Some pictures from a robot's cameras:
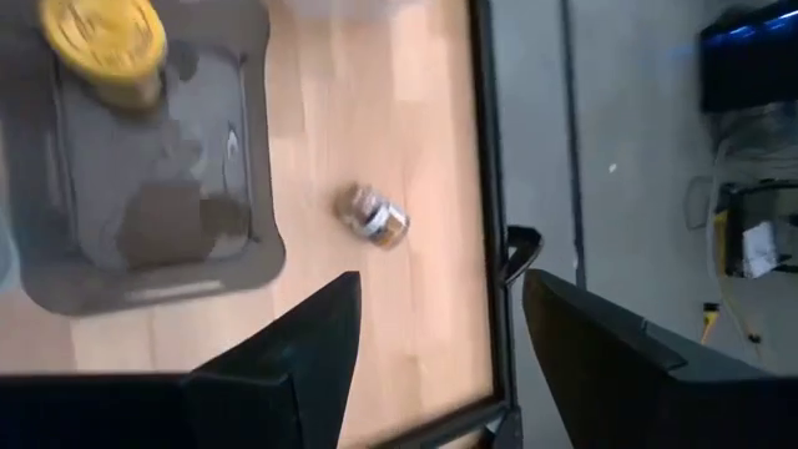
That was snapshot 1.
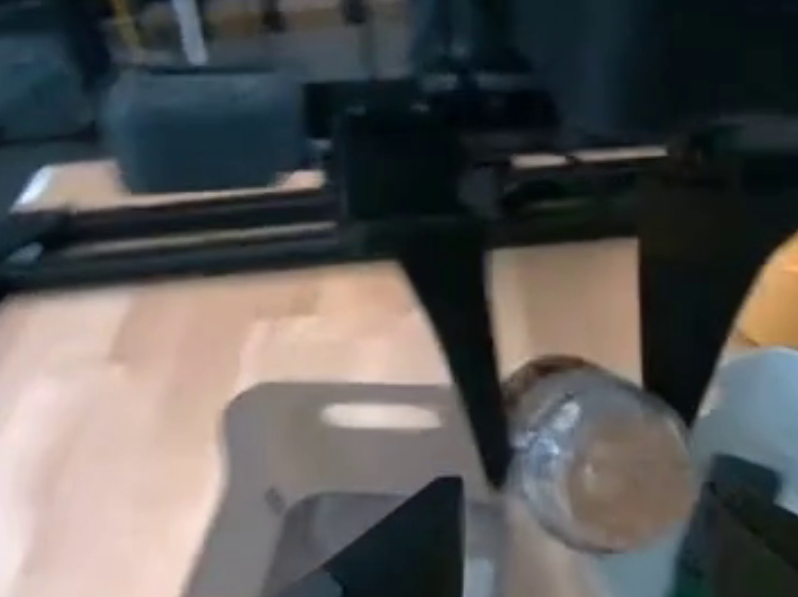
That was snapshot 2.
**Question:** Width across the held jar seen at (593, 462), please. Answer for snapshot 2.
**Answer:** 39 millimetres

